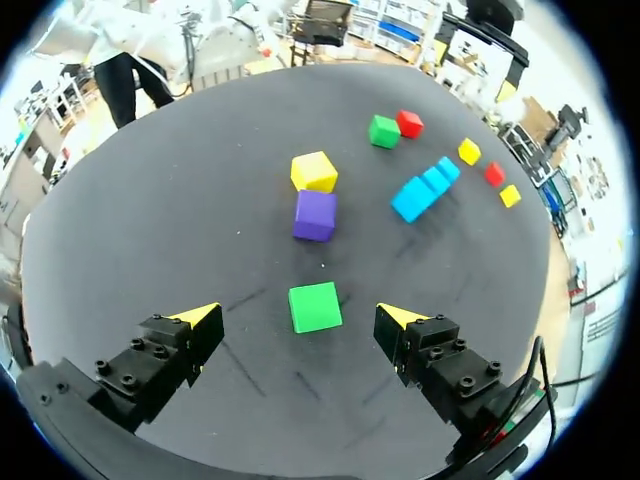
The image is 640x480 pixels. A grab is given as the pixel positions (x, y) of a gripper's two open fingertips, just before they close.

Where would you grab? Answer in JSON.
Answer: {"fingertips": [[275, 314], [344, 303]]}

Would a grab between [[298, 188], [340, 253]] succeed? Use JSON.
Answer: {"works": false, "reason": "blocked"}

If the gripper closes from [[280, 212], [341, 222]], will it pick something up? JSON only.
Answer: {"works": true}

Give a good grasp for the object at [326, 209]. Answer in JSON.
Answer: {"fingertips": [[280, 216], [340, 226]]}

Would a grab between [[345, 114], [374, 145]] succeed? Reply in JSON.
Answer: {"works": false, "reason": "slips"}

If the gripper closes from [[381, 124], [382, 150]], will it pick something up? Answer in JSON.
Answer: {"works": true}

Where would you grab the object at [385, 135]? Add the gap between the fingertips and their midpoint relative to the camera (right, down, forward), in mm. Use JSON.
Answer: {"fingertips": [[363, 132], [399, 140]], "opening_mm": 53, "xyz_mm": [100, -129, 248]}

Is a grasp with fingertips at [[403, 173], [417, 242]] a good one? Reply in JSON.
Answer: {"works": true}

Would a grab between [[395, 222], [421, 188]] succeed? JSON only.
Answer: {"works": true}

